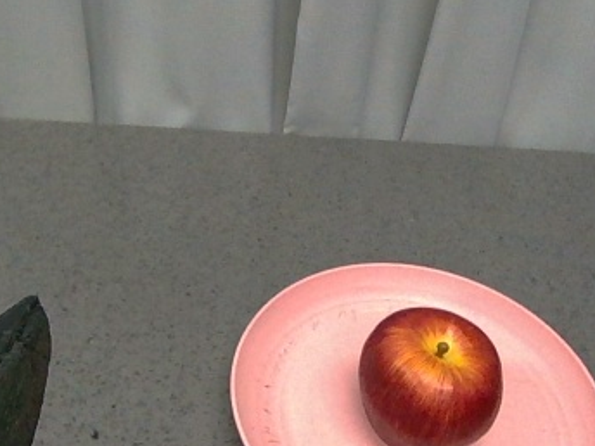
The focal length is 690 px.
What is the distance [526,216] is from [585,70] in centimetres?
17.2

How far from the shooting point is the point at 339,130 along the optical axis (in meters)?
0.726

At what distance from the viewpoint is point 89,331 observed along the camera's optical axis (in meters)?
0.474

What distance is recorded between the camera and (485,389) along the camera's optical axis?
0.376m

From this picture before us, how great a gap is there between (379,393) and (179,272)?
0.690 ft

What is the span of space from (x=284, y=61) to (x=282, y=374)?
0.359 metres

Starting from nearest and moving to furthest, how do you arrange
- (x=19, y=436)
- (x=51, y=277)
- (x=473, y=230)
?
1. (x=19, y=436)
2. (x=51, y=277)
3. (x=473, y=230)

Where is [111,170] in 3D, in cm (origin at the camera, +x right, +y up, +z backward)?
(-17.6, 5.0, -64.3)

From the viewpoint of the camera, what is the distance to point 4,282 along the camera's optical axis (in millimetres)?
508

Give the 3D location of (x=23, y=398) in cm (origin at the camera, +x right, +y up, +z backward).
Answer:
(-3.5, -2.3, -8.8)

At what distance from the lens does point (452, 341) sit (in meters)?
0.389

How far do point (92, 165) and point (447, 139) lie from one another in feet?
1.187

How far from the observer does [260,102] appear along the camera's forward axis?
706mm

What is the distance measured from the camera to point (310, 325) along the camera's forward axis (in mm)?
478

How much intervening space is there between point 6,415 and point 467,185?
2.040ft

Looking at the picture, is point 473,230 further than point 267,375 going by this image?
Yes

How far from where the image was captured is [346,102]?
70.7cm

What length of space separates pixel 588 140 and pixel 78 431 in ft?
1.936

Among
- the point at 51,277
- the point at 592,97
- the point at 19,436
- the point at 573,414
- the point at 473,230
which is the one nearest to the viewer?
the point at 19,436

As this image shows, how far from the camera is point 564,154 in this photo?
74.0 cm

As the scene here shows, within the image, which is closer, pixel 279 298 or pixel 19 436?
pixel 19 436

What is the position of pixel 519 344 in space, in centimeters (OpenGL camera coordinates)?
(15.0, -8.2, -47.6)

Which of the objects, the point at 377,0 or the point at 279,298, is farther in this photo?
the point at 377,0
